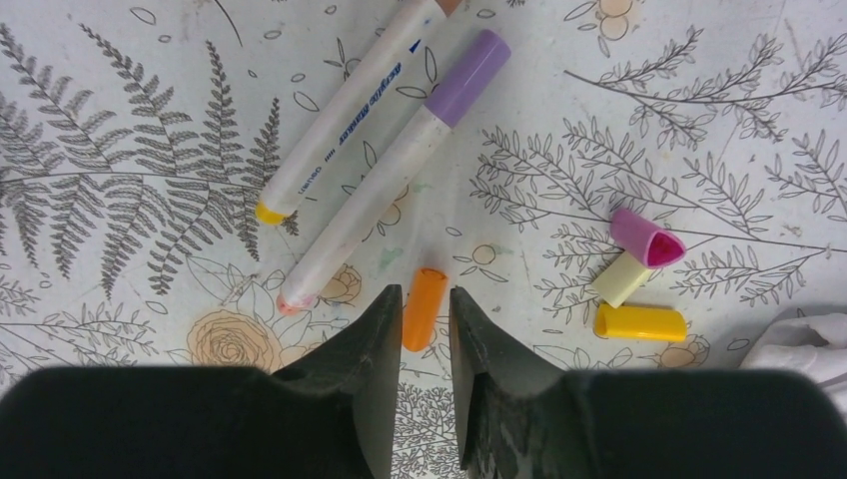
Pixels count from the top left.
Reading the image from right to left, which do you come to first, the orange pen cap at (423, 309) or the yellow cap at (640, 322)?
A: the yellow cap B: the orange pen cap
A
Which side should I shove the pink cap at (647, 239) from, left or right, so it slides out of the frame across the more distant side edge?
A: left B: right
B
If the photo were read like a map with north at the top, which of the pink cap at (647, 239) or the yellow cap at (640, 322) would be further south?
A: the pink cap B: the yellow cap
B
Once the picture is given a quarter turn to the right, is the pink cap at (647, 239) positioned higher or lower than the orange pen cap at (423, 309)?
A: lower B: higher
A
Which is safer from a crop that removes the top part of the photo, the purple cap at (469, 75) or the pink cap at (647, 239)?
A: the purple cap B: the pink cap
B
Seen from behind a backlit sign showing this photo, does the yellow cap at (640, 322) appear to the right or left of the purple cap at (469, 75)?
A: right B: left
B
